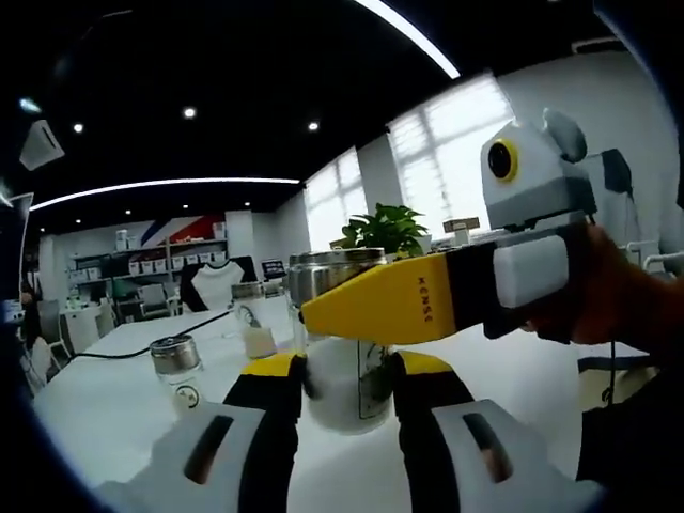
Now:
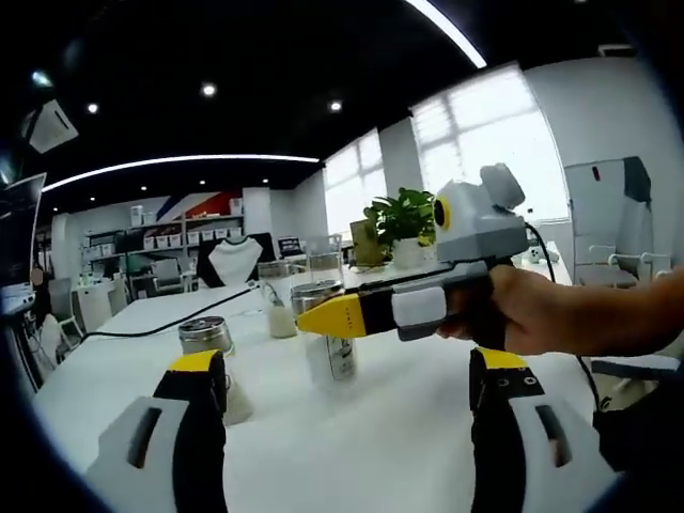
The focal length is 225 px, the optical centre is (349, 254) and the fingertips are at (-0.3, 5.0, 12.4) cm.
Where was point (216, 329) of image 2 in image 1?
[181, 346]
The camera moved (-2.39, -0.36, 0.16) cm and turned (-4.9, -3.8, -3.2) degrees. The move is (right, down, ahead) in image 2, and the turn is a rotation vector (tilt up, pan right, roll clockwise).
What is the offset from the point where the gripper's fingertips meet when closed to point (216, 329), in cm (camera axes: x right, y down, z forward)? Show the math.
Match in image 1: (181, 346)
Lens distortion: too large to triangulate
Depth ~ 13.9 cm
Right of the camera ~ -9.9 cm
Down from the camera ~ 5.6 cm
From the fingertips = (right, down, depth) - fingertips = (-9.9, 5.6, 13.9) - (-0.3, 5.0, 12.4) = (-9.6, 0.6, 1.5) cm
Between the fingers? no
